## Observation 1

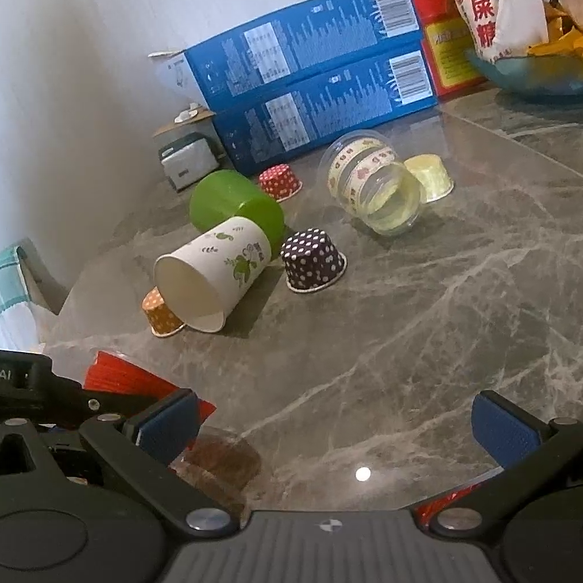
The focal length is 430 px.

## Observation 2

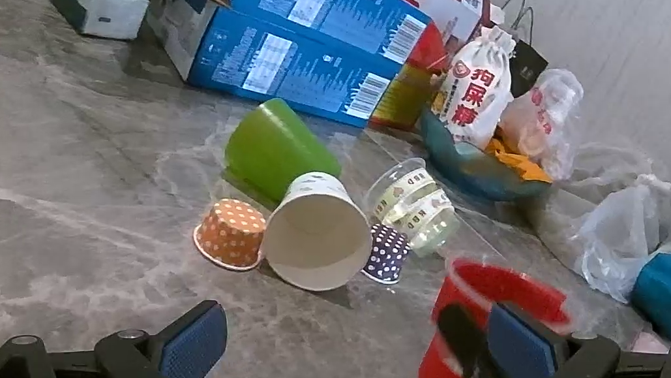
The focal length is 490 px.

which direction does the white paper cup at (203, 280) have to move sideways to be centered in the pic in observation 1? Right.
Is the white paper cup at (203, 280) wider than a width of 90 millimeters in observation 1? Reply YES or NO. NO.
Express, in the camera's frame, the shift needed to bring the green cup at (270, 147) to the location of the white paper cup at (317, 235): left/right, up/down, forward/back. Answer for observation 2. 43 millimeters to the right / 65 millimeters down / 68 millimeters back.
